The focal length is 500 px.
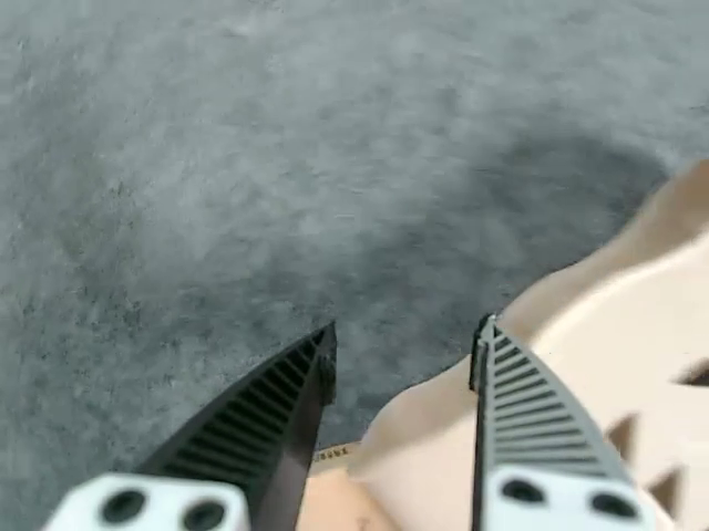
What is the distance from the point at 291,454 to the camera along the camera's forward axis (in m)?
0.10

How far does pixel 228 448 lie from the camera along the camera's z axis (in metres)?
0.09

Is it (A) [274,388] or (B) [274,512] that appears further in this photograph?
(A) [274,388]

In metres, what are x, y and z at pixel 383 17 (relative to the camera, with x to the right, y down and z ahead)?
(0.013, -0.104, 0.211)

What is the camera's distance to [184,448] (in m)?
0.09

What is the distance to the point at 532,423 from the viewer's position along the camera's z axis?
0.09m

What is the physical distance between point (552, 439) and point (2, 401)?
0.24 metres

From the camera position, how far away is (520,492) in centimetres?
7.6

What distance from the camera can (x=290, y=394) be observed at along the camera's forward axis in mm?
108

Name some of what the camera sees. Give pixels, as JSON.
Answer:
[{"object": "grey carpet", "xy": [222, 166]}]

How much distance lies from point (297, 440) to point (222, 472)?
2.1cm

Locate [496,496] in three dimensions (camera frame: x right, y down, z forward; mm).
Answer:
(21, 34, 73)

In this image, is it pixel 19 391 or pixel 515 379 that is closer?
pixel 515 379

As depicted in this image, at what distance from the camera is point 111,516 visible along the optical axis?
0.07m

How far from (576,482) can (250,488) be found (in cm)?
5.1

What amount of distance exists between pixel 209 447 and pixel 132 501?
0.02 meters

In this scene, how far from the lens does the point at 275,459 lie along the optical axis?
0.09m

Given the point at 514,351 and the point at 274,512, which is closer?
the point at 274,512
